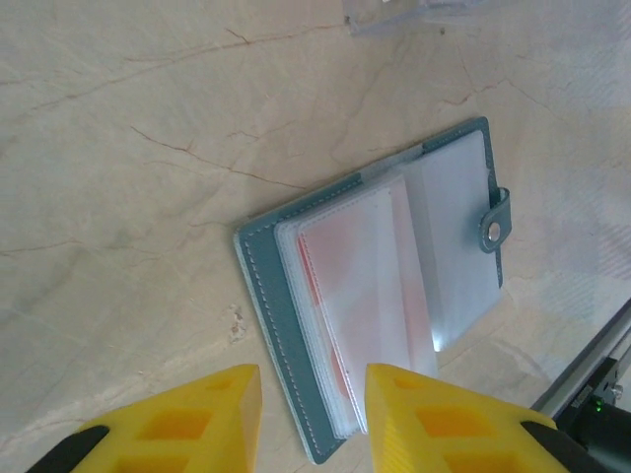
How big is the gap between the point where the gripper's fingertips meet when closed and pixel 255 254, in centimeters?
4.7

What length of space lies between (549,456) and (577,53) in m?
0.325

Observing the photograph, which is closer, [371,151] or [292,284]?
[292,284]

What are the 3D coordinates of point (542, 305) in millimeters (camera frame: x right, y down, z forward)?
(181, 53, 298)

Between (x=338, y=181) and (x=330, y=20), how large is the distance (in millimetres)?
58

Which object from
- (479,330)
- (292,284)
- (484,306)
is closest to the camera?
(292,284)

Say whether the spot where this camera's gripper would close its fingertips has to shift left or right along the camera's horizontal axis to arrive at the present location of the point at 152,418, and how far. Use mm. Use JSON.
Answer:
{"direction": "left", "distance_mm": 28}

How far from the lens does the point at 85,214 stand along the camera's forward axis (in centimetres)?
9.8

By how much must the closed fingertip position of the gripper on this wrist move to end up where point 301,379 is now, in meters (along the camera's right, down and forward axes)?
(-0.004, 0.018, 0.051)

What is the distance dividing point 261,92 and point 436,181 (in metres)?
0.090

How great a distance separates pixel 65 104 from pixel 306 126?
0.074 metres

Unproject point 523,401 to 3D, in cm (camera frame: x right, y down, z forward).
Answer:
(16.6, 12.8, 29.8)

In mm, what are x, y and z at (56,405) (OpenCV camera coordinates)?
(-66, 44, 99)

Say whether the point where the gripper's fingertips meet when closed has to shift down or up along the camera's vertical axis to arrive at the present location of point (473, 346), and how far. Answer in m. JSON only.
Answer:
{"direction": "down", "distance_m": 0.032}

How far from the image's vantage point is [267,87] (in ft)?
0.416

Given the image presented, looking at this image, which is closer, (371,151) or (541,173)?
(371,151)

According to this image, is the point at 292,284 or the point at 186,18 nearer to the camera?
the point at 186,18

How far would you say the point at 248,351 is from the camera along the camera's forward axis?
0.135m

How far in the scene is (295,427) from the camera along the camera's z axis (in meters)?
0.153

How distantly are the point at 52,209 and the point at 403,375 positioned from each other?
91mm

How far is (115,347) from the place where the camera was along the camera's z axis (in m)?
0.107

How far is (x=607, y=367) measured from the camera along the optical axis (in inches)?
16.42

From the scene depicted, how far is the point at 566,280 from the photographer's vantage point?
0.325m

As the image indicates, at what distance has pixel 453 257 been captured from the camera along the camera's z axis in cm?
18.8

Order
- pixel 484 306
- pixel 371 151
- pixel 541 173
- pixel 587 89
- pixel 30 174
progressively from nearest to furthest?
pixel 30 174, pixel 371 151, pixel 484 306, pixel 541 173, pixel 587 89

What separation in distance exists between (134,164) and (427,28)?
0.468 ft

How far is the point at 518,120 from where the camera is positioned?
0.237 meters
